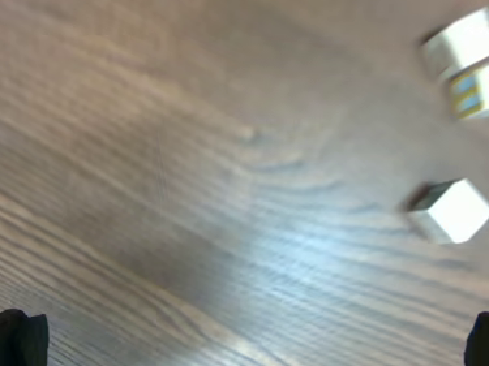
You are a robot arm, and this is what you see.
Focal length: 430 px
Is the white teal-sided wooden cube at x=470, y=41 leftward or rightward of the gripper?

right

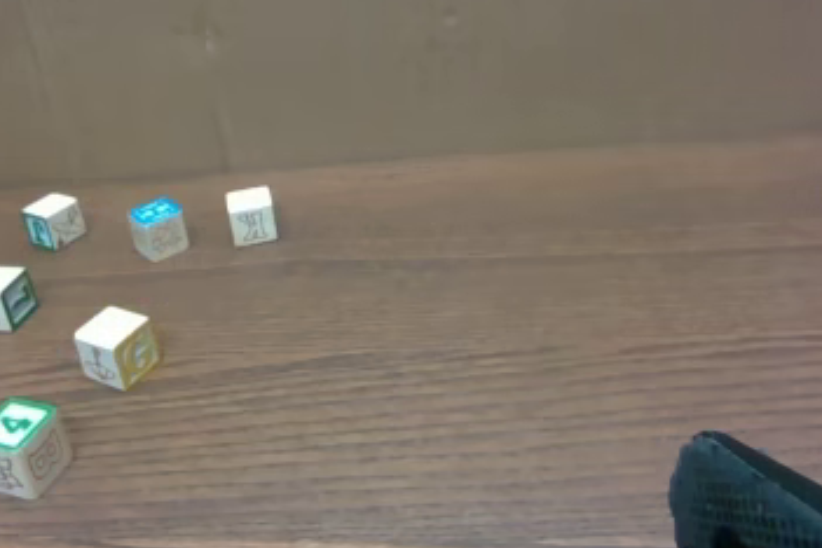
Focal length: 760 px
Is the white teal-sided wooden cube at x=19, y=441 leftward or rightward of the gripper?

left

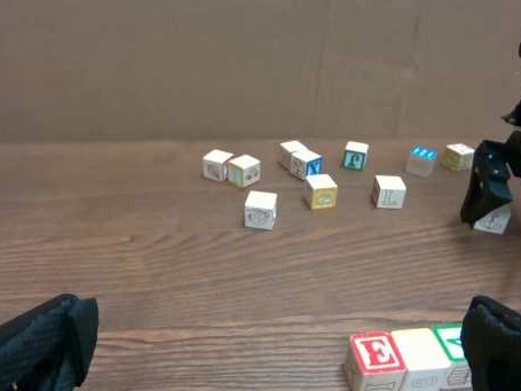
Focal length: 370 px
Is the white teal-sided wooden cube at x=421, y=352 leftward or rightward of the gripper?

right

